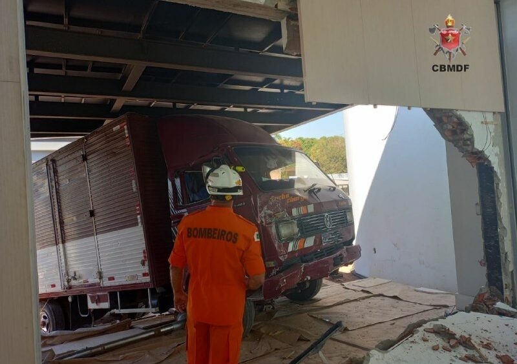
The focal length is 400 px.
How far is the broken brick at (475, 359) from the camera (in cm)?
350.8
